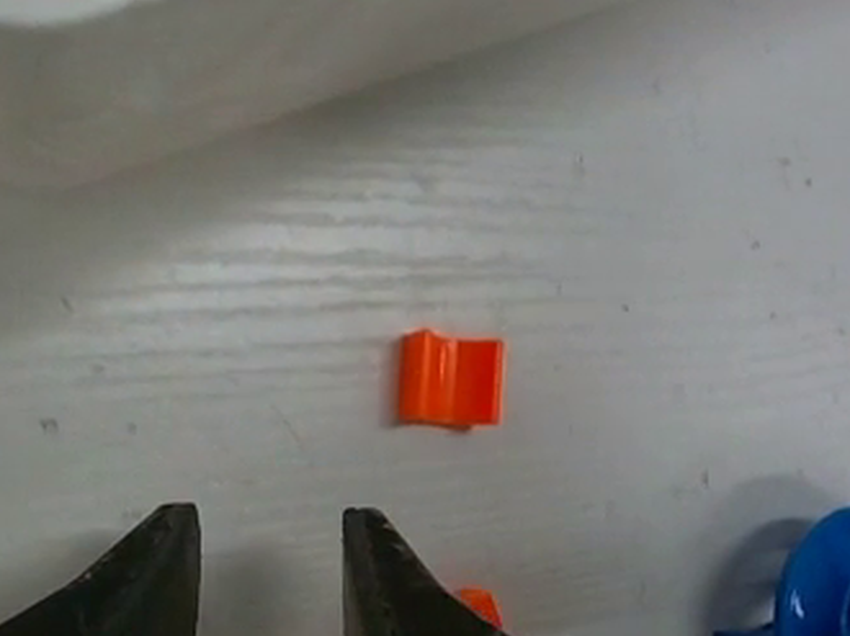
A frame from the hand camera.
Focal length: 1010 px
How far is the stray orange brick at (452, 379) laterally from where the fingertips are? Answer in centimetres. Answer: Something like 2.9 cm to the right.
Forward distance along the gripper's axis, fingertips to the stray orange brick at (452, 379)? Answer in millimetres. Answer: Around 38 mm to go.
